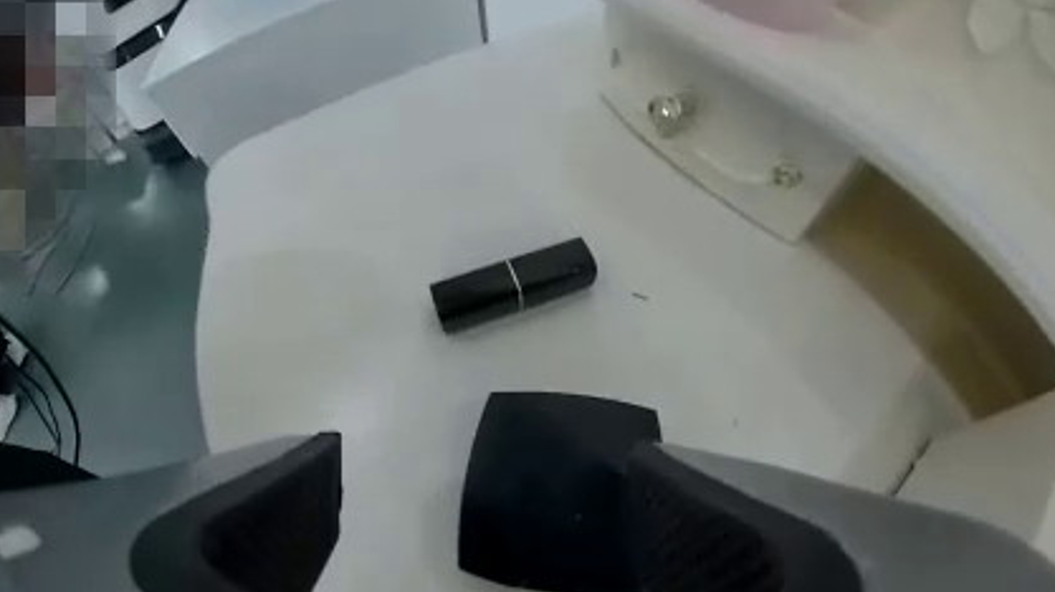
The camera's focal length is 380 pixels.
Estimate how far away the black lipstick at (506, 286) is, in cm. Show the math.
Actual span ≈ 7.3 cm
Edge pixels: (437, 310), (593, 257)
Span in the image = √((593 - 437)² + (310 - 257)²) = 165 px
Distance = focal length × actual span / span in the image = 380 × 7.3 / 165 = 16.8 cm
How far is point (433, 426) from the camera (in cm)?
15.3
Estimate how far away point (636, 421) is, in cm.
12.6
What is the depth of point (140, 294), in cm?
138.2
